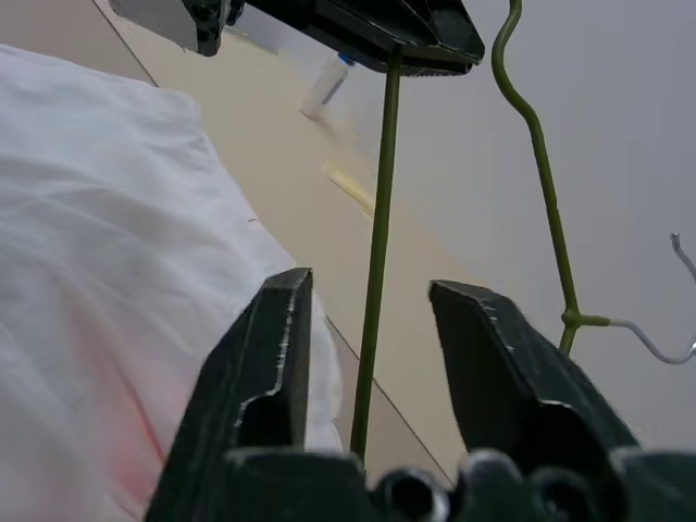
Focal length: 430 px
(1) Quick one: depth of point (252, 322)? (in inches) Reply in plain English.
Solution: The distance from the camera to point (252, 322) is 2.8 inches.
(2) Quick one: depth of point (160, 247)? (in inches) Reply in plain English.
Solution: The distance from the camera to point (160, 247) is 10.6 inches.
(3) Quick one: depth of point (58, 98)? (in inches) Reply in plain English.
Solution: The distance from the camera to point (58, 98) is 12.2 inches.
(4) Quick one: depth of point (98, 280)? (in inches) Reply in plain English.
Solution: The distance from the camera to point (98, 280) is 8.7 inches.
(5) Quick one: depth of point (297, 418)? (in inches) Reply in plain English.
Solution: The distance from the camera to point (297, 418) is 2.7 inches.
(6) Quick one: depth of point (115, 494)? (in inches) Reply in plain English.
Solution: The distance from the camera to point (115, 494) is 6.4 inches.
